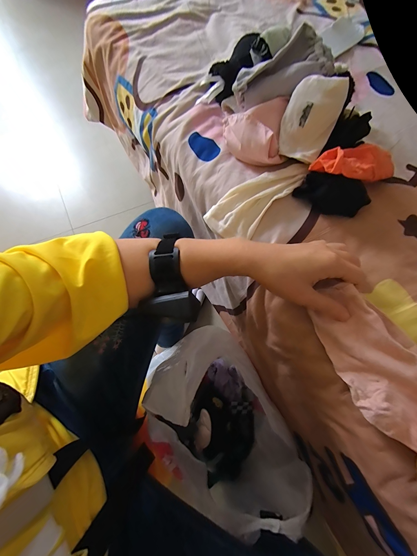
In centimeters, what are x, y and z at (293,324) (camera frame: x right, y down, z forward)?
(11.0, 6.0, 31.0)

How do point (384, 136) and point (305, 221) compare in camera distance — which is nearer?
point (305, 221)

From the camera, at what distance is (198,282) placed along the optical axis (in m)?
0.297

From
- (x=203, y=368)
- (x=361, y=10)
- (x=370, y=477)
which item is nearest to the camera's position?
(x=370, y=477)

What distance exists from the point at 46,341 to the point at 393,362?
0.382 meters

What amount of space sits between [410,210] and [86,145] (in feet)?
4.057

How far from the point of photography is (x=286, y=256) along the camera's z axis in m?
0.252

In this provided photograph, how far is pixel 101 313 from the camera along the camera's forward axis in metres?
0.276

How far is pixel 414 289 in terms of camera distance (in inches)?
11.66

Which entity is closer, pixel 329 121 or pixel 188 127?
pixel 329 121

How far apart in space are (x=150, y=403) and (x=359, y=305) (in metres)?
0.347

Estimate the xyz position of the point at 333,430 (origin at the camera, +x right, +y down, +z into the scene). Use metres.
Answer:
(0.155, 0.190, 0.295)

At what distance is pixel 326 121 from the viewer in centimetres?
31.7

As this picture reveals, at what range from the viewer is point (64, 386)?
336 millimetres

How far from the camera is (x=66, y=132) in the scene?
3.553 feet

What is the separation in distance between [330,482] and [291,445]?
9.2 centimetres

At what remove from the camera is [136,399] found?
41.2 cm

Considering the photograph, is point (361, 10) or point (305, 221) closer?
point (305, 221)

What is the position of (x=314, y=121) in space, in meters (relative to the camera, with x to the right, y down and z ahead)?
(0.143, -0.210, 0.320)

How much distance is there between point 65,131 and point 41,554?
136.3 cm

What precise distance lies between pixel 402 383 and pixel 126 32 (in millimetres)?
770

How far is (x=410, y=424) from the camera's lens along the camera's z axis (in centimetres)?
24.0

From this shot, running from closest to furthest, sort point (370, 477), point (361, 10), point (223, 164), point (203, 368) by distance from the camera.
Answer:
point (370, 477), point (223, 164), point (203, 368), point (361, 10)
